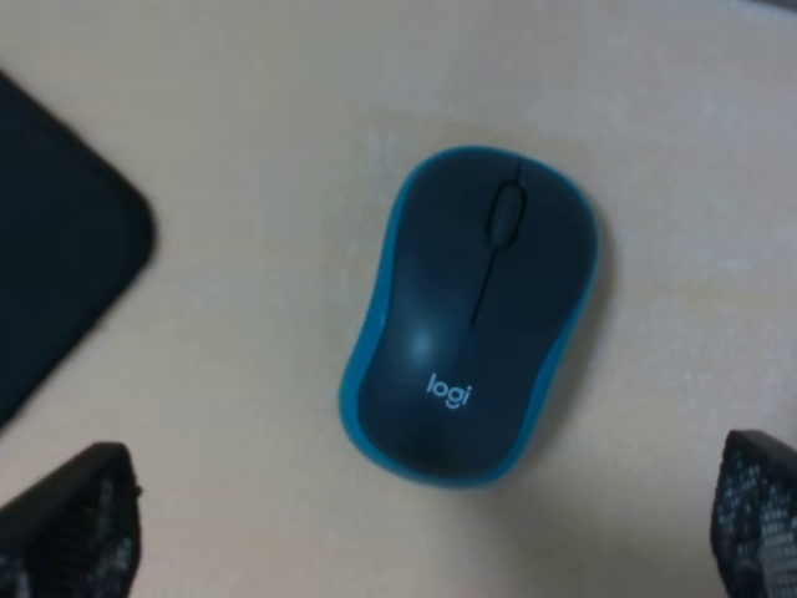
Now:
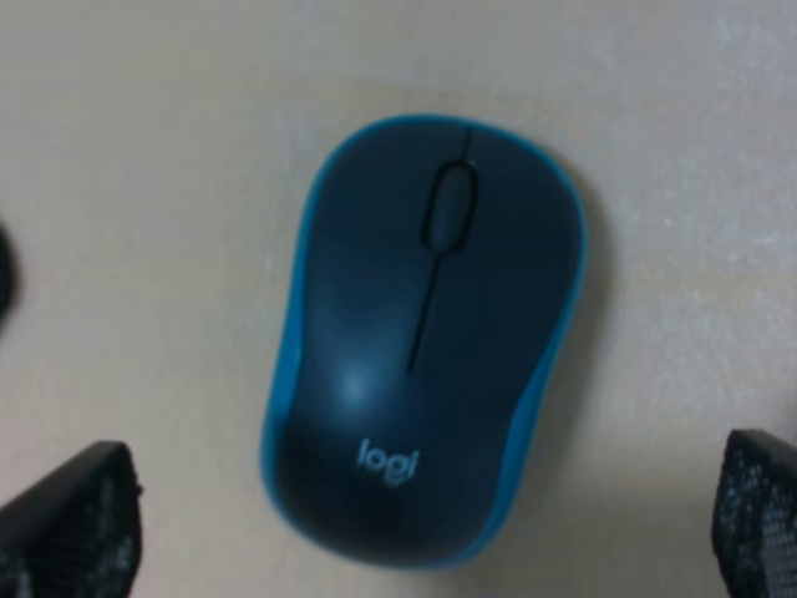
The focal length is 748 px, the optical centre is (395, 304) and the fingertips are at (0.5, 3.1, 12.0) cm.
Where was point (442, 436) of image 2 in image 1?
[490, 377]
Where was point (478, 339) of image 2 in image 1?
[521, 310]
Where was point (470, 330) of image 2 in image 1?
[515, 303]
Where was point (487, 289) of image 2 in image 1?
[529, 275]
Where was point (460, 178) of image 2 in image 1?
[514, 193]
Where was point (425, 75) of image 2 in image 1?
[485, 117]
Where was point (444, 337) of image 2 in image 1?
[497, 305]
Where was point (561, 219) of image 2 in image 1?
[582, 231]
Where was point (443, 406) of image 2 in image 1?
[493, 355]
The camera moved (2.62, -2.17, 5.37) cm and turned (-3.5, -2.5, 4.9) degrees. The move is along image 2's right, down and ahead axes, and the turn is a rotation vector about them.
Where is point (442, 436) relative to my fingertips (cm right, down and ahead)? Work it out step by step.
Match in image 1: (490, 377)
Lens distortion: small
With the camera's turn undone = (490, 377) rotated by (3.5, 2.5, -4.9) degrees = (527, 322)
Disparity in y = 322 - 436 = -114 px
Pixels from centre = 322 - 304 = 18 px
Depth = (focal length * move down - pixels from centre * move ahead) / disparity = (748 * (-2.17) - 18 * 5.37) / (-114) = (-1623.16 - 96.66) / (-114) = -1719.82 / (-114) = 15.1 cm
Right of the camera = (x - centre x) * depth / focal length = (442 - 395) * 15.1 / 748 = 0.9 cm
Down from the camera = (y - centre y) * depth / focal length = (436 - 304) * 15.1 / 748 = 2.7 cm
From the fingertips = (right, down, depth) - fingertips = (0.9, 2.7, 15.1) - (0.5, 3.1, 12.0) = (0.4, -0.4, 3.1) cm
Would the fingertips close on that exact spot? no
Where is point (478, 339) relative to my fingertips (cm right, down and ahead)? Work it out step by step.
Match in image 1: (521, 310)
Lens distortion: small
With the camera's turn undone = (521, 310) rotated by (3.5, 2.5, -4.9) degrees = (553, 252)
Disparity in y = 252 - 339 = -87 px
Pixels from centre = 252 - 304 = -52 px
Depth = (focal length * move down - pixels from centre * move ahead) / disparity = (748 * (-2.17) - (-52) * 5.37) / (-87) = (-1623.16 - (-279.24)) / (-87) = -1343.92 / (-87) = 15.4 cm
Right of the camera = (x - centre x) * depth / focal length = (478 - 395) * 15.4 / 748 = 1.7 cm
Down from the camera = (y - centre y) * depth / focal length = (339 - 304) * 15.4 / 748 = 0.7 cm
From the fingertips = (right, down, depth) - fingertips = (1.7, 0.7, 15.4) - (0.5, 3.1, 12.0) = (1.2, -2.4, 3.4) cm
Would the fingertips close on that exact spot? no
